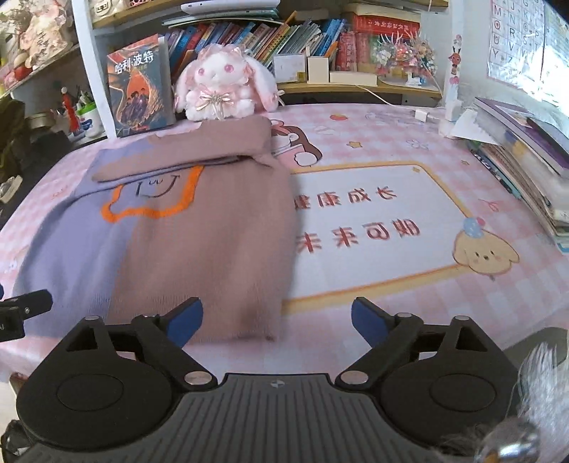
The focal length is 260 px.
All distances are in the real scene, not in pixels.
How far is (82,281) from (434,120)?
0.691 meters

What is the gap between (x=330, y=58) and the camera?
549mm

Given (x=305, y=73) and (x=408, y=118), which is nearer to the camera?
(x=408, y=118)

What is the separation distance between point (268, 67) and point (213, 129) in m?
0.274

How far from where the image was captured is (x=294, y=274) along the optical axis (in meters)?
0.226

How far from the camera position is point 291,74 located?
0.577m

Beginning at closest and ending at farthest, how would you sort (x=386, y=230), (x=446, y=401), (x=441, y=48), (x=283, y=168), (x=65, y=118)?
1. (x=446, y=401)
2. (x=386, y=230)
3. (x=283, y=168)
4. (x=441, y=48)
5. (x=65, y=118)

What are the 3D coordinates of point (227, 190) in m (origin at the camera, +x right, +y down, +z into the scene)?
(-0.058, -0.056, 0.313)

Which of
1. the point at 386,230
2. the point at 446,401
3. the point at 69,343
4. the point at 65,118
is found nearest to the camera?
the point at 446,401

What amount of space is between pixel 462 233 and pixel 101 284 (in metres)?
0.381

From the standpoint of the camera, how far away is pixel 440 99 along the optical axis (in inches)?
22.58

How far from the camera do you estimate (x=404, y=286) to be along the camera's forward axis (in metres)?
0.205

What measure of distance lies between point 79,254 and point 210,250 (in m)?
0.173

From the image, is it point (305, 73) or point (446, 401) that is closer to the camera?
point (446, 401)

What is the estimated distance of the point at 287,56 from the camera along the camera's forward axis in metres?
0.542

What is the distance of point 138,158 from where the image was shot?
0.396 metres

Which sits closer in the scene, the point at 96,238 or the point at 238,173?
the point at 96,238

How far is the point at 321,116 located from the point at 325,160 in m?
0.194

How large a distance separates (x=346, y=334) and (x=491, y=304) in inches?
5.71

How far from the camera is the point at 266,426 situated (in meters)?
0.042

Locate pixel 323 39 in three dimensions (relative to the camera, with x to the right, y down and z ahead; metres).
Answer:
(0.124, -0.500, 0.530)

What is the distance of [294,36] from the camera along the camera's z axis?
52.5 centimetres

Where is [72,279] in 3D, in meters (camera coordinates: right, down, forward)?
(-0.220, 0.046, 0.224)
